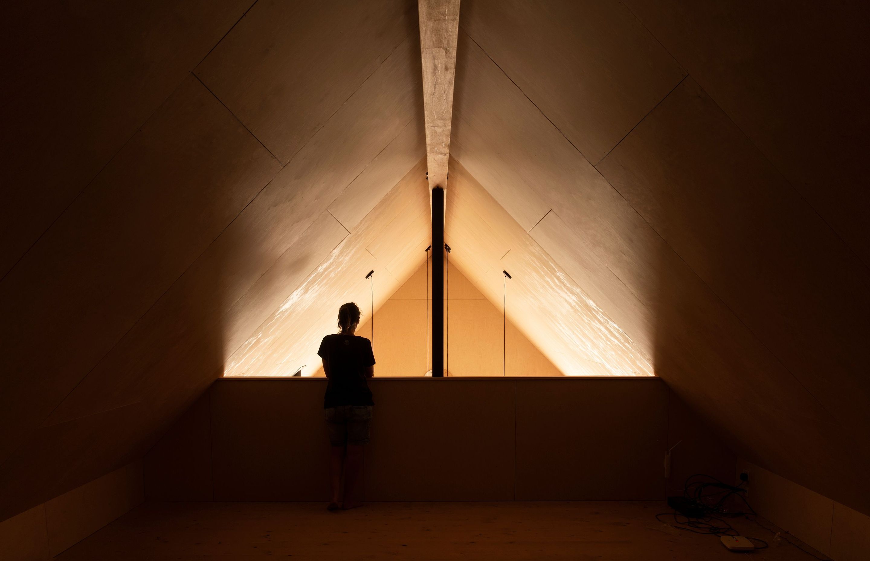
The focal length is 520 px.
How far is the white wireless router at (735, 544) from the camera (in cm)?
293.9
